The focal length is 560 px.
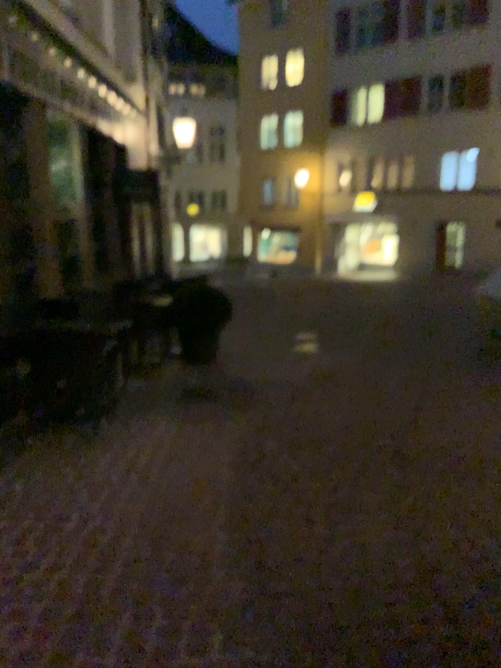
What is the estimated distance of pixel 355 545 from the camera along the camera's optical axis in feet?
8.00

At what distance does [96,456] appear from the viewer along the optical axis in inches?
144

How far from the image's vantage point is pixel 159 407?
422cm

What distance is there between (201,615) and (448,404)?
7.63 feet

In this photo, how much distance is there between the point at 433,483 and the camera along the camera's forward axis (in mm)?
2742

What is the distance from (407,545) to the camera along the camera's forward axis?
7.82 feet

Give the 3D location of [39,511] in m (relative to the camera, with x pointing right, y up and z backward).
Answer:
(-1.05, -0.92, -2.81)

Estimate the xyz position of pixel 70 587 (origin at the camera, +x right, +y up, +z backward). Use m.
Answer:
(-0.70, -1.01, -2.19)

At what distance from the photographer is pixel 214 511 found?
2818 mm

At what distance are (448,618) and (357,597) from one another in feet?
1.05

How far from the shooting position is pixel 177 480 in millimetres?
3262

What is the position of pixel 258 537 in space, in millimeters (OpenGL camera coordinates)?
(40, -944, -2527)

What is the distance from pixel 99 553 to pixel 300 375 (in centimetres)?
248

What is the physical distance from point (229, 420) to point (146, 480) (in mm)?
874

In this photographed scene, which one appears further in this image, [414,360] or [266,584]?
[414,360]

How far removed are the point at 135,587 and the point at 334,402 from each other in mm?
2161

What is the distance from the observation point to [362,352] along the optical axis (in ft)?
16.4

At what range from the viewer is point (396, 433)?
11.1 feet

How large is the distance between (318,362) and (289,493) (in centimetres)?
200
